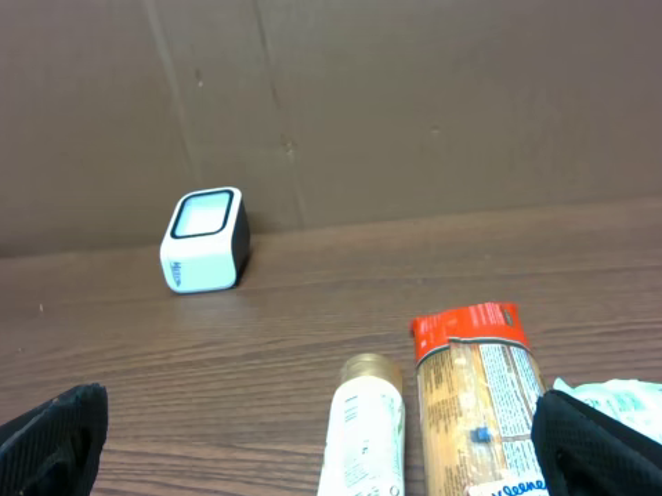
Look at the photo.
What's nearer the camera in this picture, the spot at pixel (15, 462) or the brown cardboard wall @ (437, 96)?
Going with the spot at pixel (15, 462).
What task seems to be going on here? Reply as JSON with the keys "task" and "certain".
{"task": "possibly picking up or sorting items on a wooden surface", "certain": false}
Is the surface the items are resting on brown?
Yes, it is brown.
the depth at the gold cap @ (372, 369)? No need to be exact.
It's roughly 30 centimetres from the lens.
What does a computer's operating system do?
Manages hardware and runs programs
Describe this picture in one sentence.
A gripper's dark fingers show at the lower edges, over a brown wood-grain surface holding a boxy white and black item, a white container with a gold cap, a package with a red top, and a pale green and white packet, with a plain brown wall behind.
